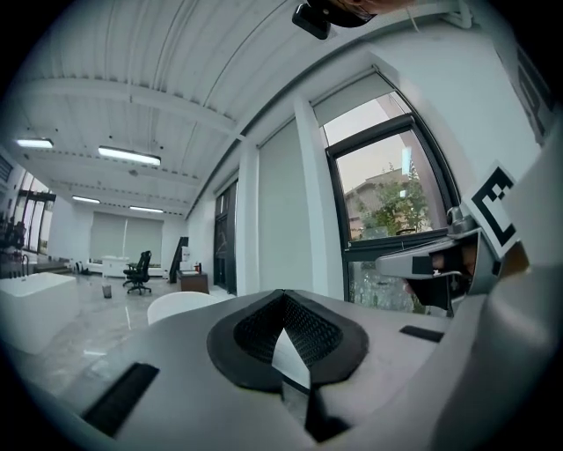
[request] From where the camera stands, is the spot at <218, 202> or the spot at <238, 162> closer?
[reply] The spot at <238, 162>
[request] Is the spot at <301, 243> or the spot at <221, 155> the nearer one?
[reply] The spot at <301, 243>
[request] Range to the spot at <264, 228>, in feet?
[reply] About 4.6 ft
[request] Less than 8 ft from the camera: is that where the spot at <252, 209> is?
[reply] Yep
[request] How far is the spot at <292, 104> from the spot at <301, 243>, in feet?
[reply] About 4.7 ft
